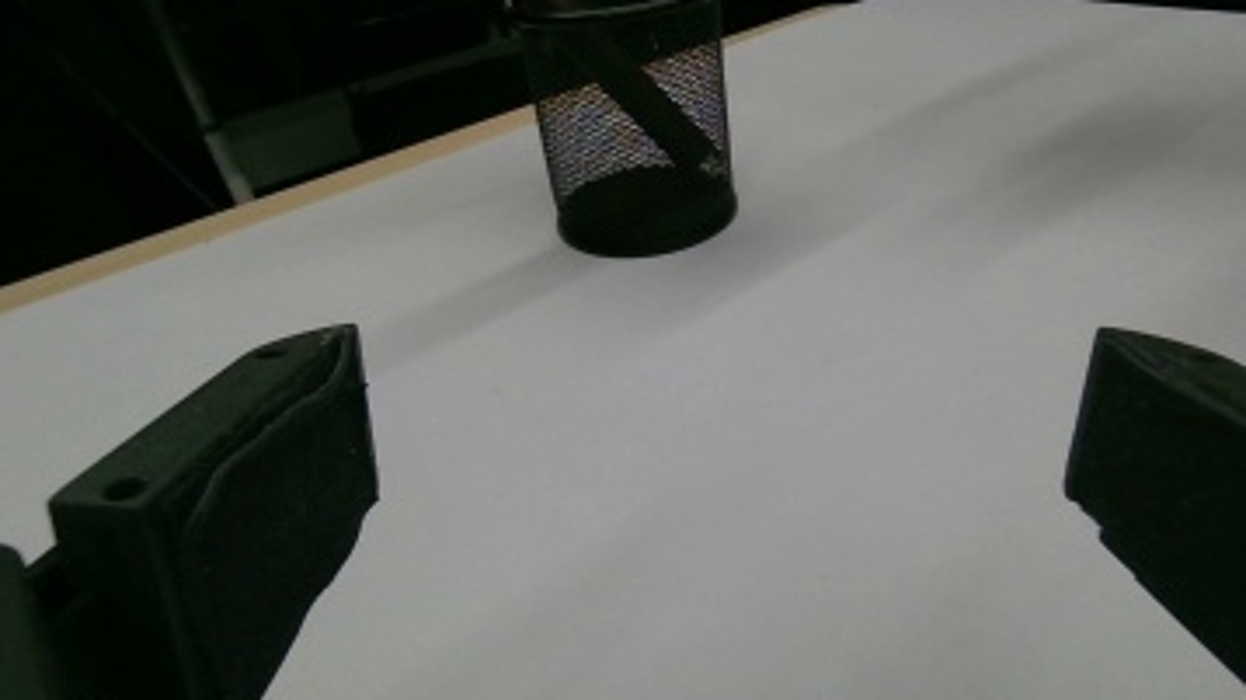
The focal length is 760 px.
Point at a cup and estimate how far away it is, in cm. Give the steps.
Position in the image: (624, 53)
Edge pixels: (538, 114), (726, 105)
Span in pixels = √((726 - 538)² + (114 - 105)²) = 188 px
Real span ≈ 7.6 cm
Distance from the camera = focal length × real span / span in pixels = 760 × 7.6 / 188 = 30.7 cm
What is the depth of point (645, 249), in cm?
32.3
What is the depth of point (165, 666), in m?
0.060
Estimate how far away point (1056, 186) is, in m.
0.338
